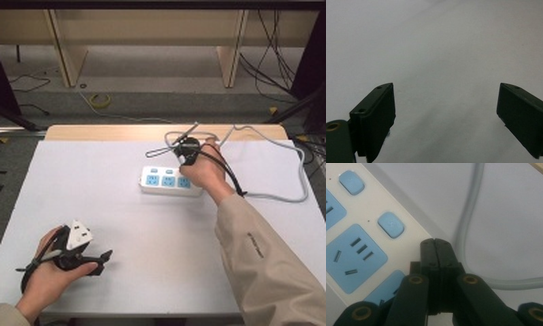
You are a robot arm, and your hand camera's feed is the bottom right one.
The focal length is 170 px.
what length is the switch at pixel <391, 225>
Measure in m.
0.019 m
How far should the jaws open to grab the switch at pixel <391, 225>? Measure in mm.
13 mm
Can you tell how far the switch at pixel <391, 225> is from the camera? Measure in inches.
4.5 in
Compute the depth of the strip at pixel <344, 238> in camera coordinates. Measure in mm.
111 mm
